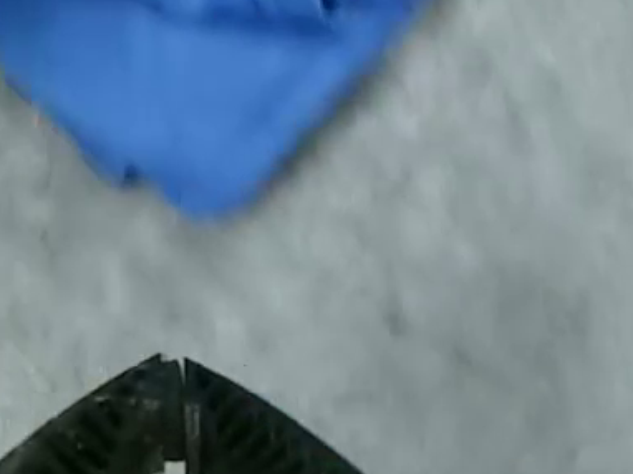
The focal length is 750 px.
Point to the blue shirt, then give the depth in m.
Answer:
(163, 38), 0.215 m

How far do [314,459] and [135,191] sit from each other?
13.7 cm

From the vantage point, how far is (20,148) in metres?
0.21

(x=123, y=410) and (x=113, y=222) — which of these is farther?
(x=113, y=222)

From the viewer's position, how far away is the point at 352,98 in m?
0.24

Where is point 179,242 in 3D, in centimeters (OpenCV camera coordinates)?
(-4.2, 0.2, 23.0)

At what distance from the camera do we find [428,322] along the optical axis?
25.7cm

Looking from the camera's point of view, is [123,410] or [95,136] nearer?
[123,410]

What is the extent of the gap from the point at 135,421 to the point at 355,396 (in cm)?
15.0

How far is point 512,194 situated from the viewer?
25.9 centimetres

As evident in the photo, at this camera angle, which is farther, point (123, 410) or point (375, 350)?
point (375, 350)

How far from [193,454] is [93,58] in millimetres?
132

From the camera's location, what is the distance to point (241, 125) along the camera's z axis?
225 millimetres

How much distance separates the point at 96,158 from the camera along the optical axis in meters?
0.22

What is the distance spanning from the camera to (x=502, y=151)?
10.06 inches

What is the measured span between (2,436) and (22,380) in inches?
0.75

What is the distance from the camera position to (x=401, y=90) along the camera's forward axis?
0.798ft

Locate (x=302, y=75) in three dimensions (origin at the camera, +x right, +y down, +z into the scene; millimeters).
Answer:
(-4, -48, 227)
